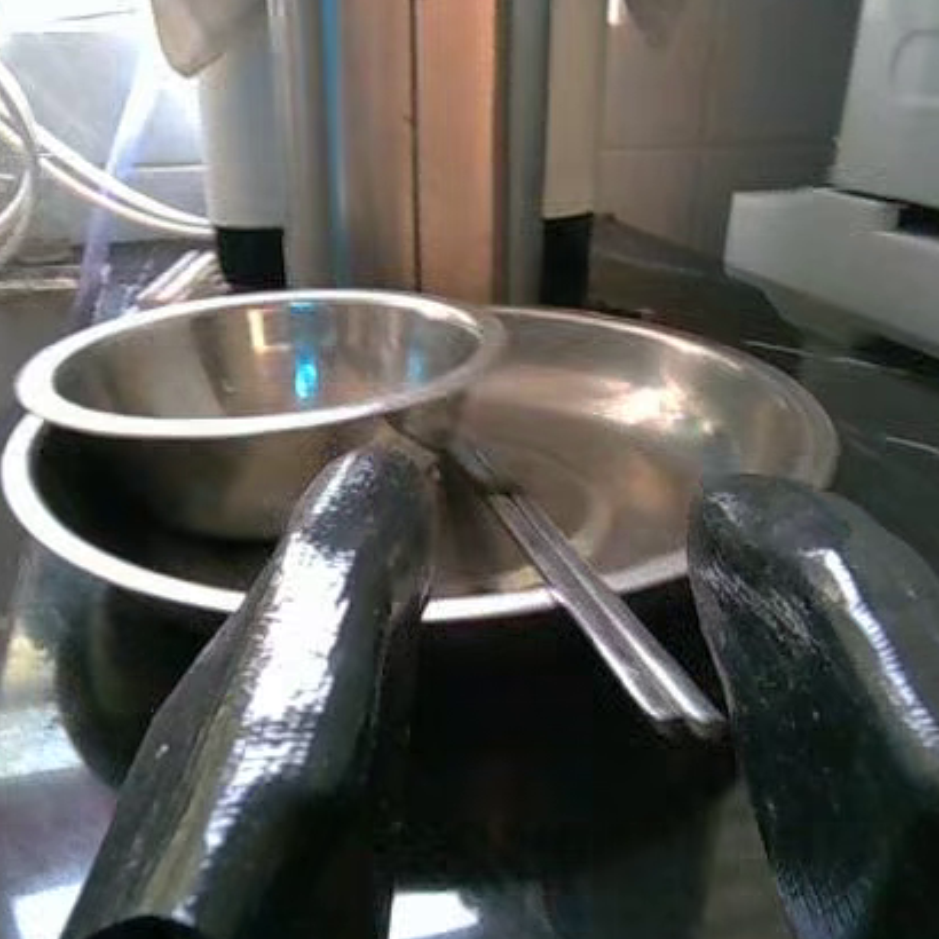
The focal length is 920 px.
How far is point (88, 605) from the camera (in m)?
0.21
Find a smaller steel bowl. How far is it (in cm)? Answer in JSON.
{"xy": [214, 401], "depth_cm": 26.0}
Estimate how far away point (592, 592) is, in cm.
15.5
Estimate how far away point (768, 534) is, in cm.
7.8
